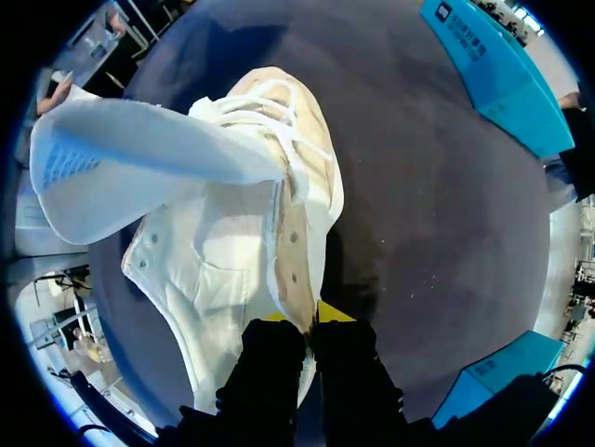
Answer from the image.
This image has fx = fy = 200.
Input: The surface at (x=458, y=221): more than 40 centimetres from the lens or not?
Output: No.
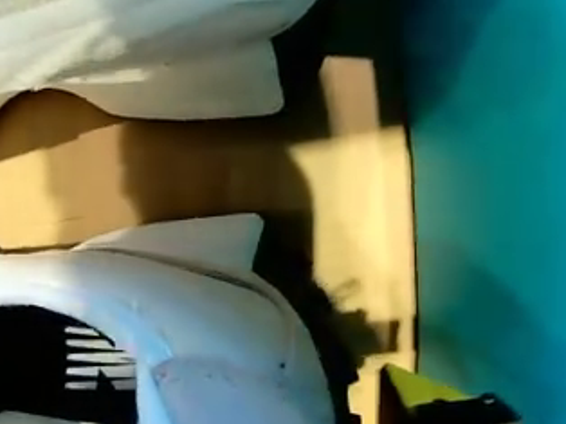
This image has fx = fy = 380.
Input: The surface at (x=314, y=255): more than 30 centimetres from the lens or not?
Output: No.
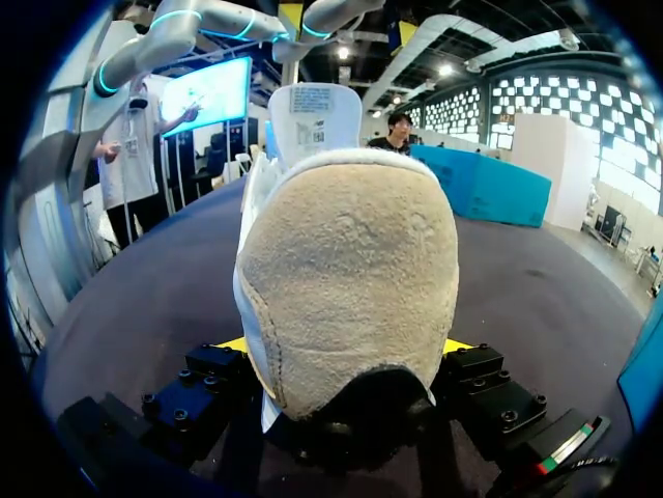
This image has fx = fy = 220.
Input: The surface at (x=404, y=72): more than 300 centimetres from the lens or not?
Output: Yes.
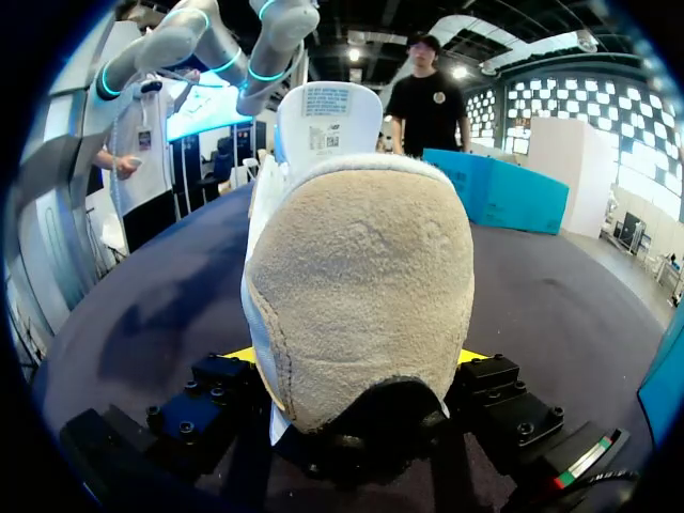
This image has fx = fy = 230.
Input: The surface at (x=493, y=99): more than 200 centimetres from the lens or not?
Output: Yes.
